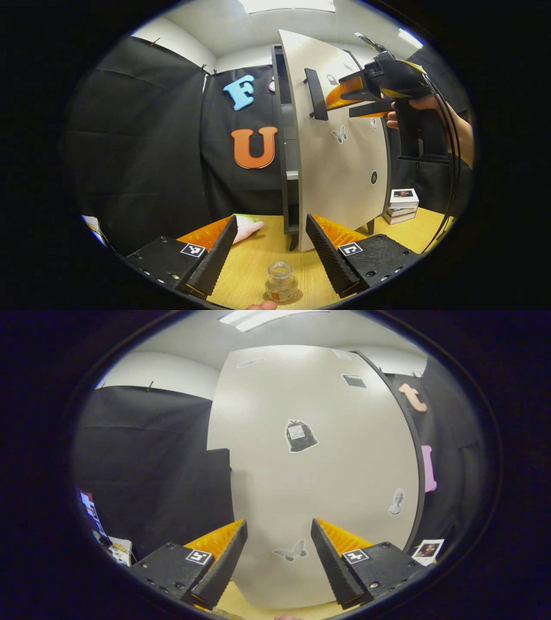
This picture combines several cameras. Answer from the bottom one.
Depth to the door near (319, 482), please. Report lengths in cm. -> About 17.6 cm
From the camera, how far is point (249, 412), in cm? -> About 20.1 cm
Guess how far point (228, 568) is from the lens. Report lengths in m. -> About 0.074 m
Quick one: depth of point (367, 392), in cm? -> About 18.1 cm
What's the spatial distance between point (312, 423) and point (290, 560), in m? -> About 0.232 m
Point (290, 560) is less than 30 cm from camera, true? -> Yes
